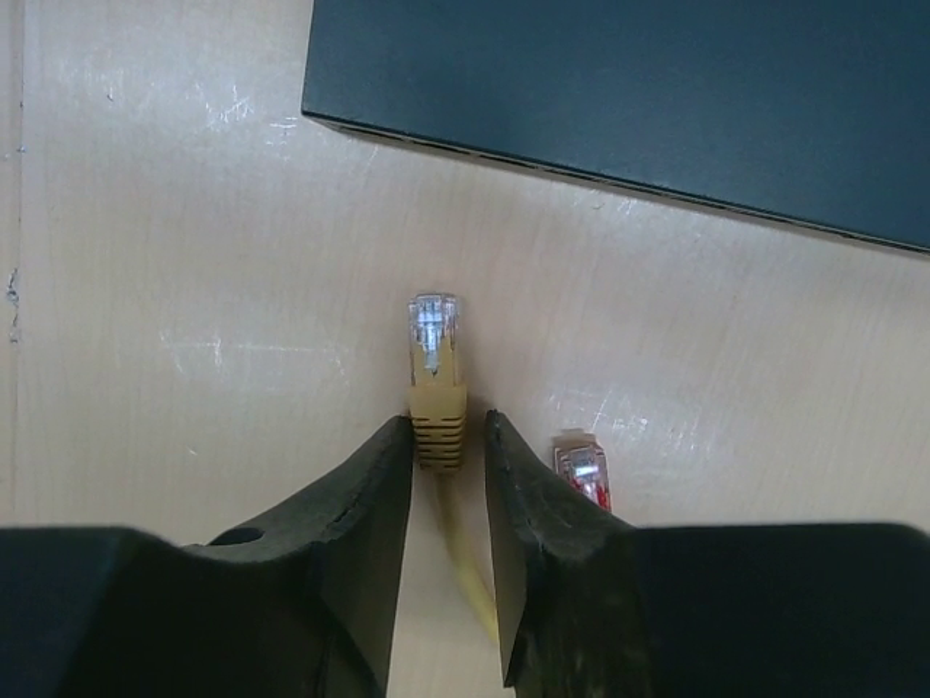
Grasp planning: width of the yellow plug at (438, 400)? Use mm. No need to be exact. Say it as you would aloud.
Twelve millimetres.

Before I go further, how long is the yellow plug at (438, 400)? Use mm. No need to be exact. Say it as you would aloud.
Forty-six millimetres.

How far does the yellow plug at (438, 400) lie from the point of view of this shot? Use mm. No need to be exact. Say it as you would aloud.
One hundred thirty-nine millimetres.

